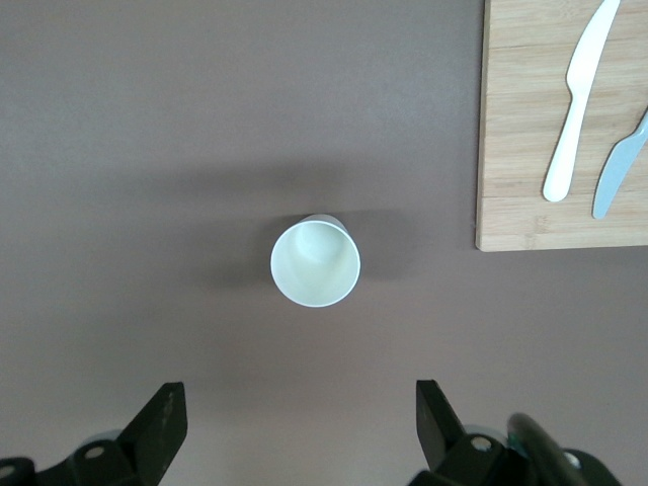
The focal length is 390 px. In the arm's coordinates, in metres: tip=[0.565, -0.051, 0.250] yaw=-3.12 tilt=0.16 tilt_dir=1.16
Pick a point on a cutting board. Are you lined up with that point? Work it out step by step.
Cutting board: at (532, 37)
Where the gripper would land: (329, 239)
Error right in the image ≈ 0.178 m
Error up in the image ≈ 0.183 m
Image right, in the arm's axes = (cos(yaw), sin(yaw)) = (cos(-3.12), sin(-3.12)) = (-1.000, -0.022)
Image up, in the arm's axes = (-sin(yaw), cos(yaw)) = (0.022, -1.000)
Move = error right · image right + error up · image up = 0.178 · (-1.000, -0.022) + 0.183 · (0.022, -1.000) = (-0.174, -0.187) m
Target = tip + move = (0.565, -0.051) + (-0.174, -0.187) = (0.391, -0.238) m
Length of the move = √((-0.174)² + (-0.187)²) = 0.255 m
Lined up (within 0.02 m)? 0.255 ≥ 0.02, so no
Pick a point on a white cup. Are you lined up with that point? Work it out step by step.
White cup: at (316, 255)
Where the gripper would land: (329, 239)
Error right in the image ≈ -0.013 m
Error up in the image ≈ -0.018 m
Image right, in the arm's axes = (cos(yaw), sin(yaw)) = (cos(-3.12), sin(-3.12)) = (-1.000, -0.022)
Image up, in the arm's axes = (-sin(yaw), cos(yaw)) = (0.022, -1.000)
Move = error right · image right + error up · image up = -0.013 · (-1.000, -0.022) + (-0.018) · (0.022, -1.000) = (0.013, 0.018) m
Target = tip + move = (0.565, -0.051) + (0.013, 0.018) = (0.578, -0.033) m
Length of the move = √(0.013² + 0.018²) = 0.022 m
Lined up (within 0.02 m)? 0.022 ≥ 0.02, so no
